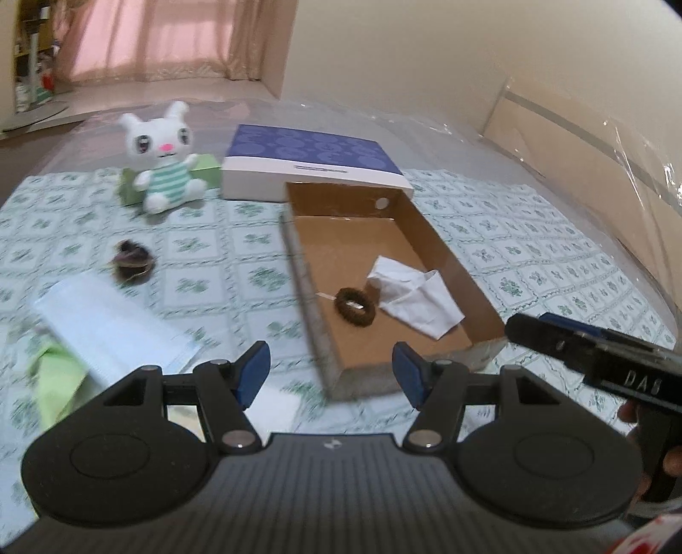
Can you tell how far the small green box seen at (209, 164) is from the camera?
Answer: 540mm
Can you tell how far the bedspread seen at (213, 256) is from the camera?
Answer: 421mm
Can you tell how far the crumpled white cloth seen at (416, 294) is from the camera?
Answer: 396mm
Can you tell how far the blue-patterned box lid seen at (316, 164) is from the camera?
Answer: 573mm
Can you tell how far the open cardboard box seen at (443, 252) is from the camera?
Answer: 446mm
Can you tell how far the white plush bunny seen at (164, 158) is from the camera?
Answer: 427mm
